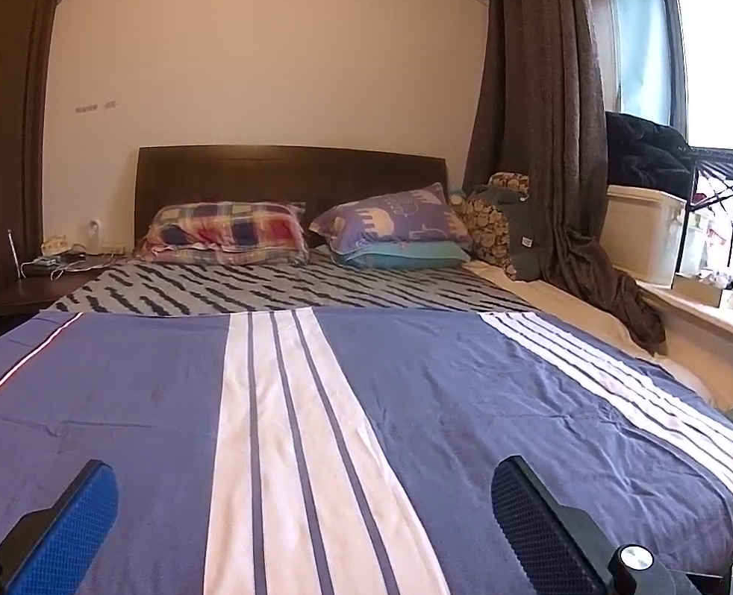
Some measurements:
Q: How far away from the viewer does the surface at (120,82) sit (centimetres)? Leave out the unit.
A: 185.2
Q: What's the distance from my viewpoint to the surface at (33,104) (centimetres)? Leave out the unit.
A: 168.1
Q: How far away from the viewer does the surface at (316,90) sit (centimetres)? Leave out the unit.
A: 208.1
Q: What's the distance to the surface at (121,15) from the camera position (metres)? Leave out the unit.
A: 1.759
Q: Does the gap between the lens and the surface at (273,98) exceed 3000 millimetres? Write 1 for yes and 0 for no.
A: 0
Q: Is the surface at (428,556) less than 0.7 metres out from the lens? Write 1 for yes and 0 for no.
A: 1
